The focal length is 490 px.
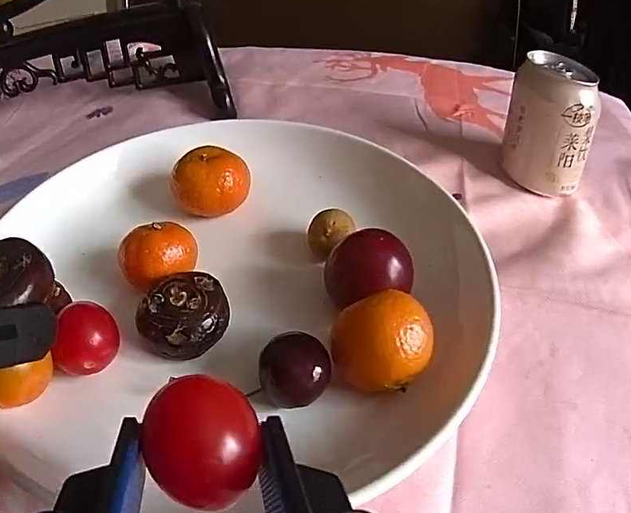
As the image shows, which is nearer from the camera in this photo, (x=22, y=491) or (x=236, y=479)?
(x=236, y=479)

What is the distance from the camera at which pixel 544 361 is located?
0.702 feet

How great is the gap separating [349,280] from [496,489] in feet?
0.347

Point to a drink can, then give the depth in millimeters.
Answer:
(550, 125), 290 millimeters

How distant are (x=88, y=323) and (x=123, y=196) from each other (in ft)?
0.402

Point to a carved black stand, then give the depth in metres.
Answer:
(18, 81), 0.385 metres

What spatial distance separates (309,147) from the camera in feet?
0.984

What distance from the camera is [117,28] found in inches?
15.02

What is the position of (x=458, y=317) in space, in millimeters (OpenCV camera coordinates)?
(62, 25, 205)

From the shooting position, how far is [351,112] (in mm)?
403

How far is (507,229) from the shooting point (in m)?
0.288

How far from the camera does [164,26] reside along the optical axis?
394 millimetres

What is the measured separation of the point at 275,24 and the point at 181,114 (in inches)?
28.64

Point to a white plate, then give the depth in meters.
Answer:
(467,233), 0.233 meters

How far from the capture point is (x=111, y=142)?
1.180ft

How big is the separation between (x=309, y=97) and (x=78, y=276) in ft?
0.887

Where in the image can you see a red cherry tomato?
(201, 442)

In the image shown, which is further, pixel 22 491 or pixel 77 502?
pixel 22 491

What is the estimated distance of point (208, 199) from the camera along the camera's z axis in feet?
0.854

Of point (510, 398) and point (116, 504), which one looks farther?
point (510, 398)

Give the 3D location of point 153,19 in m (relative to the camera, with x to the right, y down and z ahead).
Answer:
(-0.131, -0.214, 0.387)
